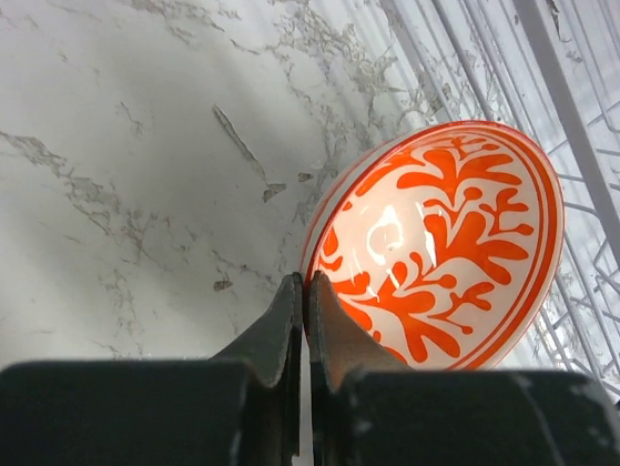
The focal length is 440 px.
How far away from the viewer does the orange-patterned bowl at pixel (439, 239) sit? About 8.0 inches.
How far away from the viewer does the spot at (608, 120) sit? About 13.1 inches.
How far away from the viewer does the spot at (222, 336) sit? About 9.9 inches.
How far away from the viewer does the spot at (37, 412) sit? About 1.3 inches.
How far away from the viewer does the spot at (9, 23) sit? About 8.2 inches.
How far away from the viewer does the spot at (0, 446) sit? About 1.2 inches.
